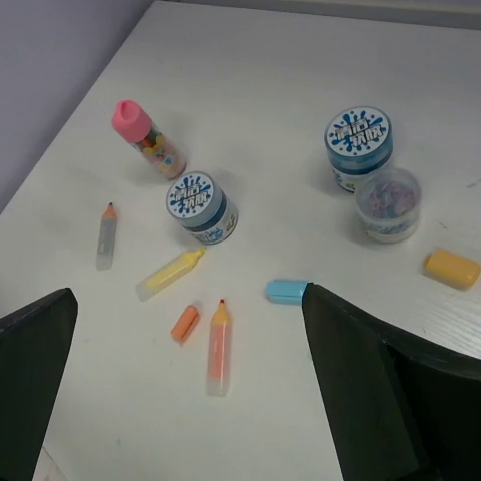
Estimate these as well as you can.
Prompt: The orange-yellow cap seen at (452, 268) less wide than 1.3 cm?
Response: No.

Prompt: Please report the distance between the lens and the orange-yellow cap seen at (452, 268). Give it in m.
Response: Around 0.351 m.

